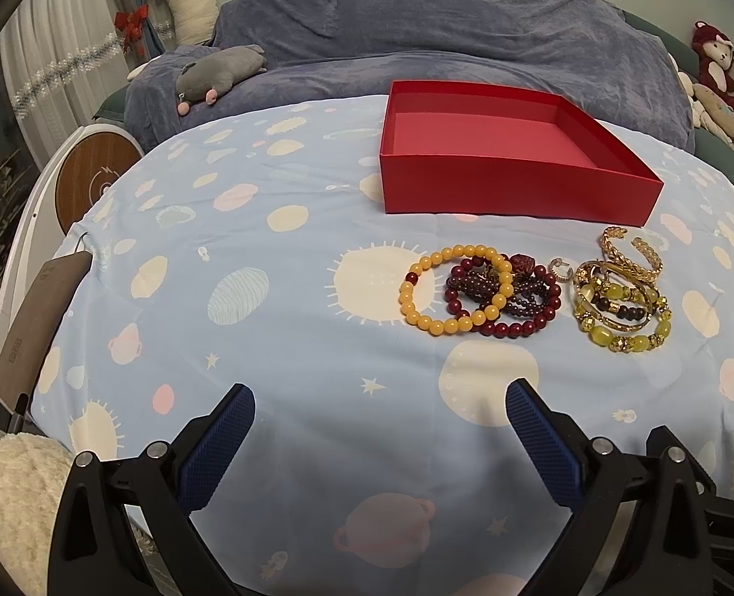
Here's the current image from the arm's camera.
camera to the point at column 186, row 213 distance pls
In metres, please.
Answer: The point at column 186, row 213 sits about 0.267 metres away.
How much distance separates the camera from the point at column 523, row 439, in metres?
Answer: Close to 0.091 metres.
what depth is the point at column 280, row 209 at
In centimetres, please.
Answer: I'd estimate 24.4 centimetres.
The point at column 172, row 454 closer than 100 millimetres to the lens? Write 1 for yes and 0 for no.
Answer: 1
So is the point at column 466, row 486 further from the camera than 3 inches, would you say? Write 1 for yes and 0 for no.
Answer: 1
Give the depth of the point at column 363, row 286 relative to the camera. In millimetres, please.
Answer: It's about 183 millimetres away.
